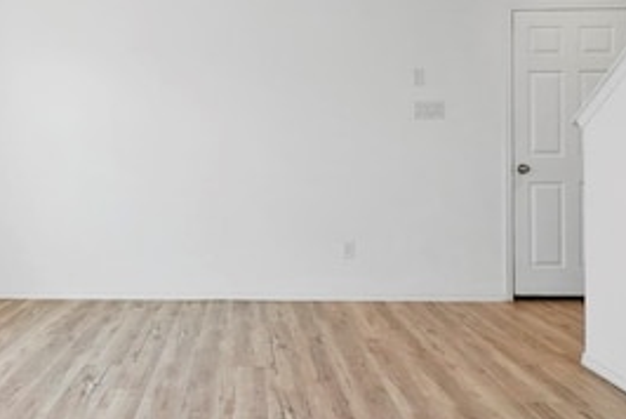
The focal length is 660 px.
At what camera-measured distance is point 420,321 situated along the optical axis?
4524 millimetres

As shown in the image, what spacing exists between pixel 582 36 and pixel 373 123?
169cm

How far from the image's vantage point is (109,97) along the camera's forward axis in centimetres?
467

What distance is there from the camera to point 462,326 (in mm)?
4436

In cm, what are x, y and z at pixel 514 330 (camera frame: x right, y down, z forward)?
(117, 69, 438)

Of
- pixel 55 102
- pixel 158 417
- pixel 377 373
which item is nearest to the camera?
pixel 158 417

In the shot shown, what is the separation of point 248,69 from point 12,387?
269 centimetres

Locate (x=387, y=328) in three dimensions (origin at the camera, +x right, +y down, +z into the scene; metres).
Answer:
(0.42, 0.69, 4.32)

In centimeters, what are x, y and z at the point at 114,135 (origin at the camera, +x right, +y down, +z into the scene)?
(-148, -55, 471)

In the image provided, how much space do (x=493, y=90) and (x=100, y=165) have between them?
116 inches

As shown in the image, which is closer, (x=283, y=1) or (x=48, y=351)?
(x=48, y=351)

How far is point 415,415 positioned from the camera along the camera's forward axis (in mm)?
2949

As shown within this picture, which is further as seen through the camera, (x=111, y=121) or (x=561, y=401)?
(x=111, y=121)

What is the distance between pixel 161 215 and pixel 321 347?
1.64 meters

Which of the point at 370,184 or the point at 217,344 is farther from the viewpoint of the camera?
the point at 370,184

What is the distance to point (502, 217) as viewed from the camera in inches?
201

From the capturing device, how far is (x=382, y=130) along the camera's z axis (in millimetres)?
4940

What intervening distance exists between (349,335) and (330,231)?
40.0 inches

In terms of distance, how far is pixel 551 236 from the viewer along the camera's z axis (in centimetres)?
523

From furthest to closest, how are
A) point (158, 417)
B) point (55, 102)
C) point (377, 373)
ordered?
point (55, 102), point (377, 373), point (158, 417)

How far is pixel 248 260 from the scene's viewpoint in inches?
194

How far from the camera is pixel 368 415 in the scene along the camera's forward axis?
2.92 m

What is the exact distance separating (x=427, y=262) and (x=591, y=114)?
1881 millimetres
